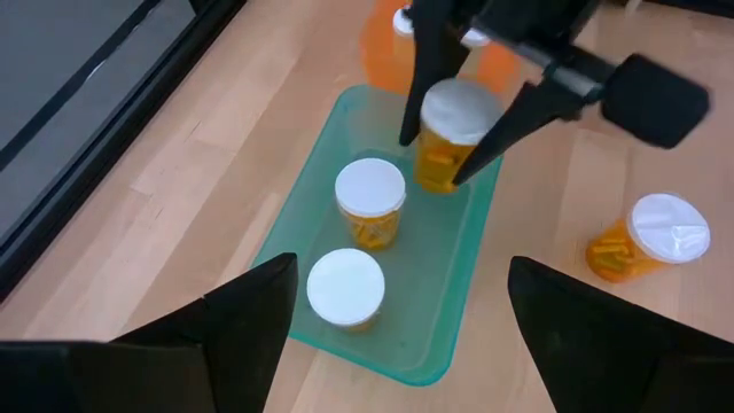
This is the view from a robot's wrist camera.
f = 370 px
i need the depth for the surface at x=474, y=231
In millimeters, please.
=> 302 mm from the camera.
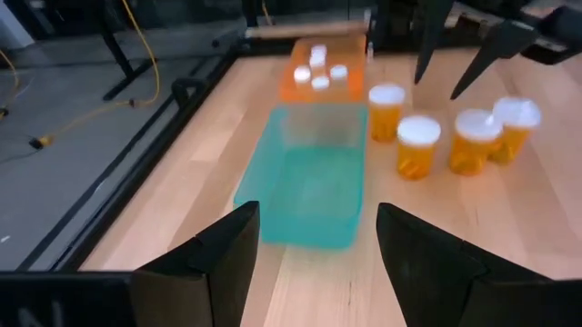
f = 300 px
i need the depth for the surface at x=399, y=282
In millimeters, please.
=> 87 mm from the camera.
